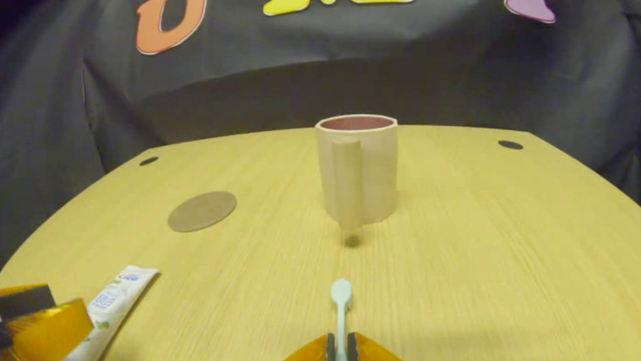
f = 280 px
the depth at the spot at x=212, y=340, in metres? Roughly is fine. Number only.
0.15
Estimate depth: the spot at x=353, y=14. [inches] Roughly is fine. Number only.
21
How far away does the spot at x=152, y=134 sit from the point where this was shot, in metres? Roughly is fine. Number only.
0.79
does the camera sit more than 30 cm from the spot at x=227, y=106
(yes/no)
Yes
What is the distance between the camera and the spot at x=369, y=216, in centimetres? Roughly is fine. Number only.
26
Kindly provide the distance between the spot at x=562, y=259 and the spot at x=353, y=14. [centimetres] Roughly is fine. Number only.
66
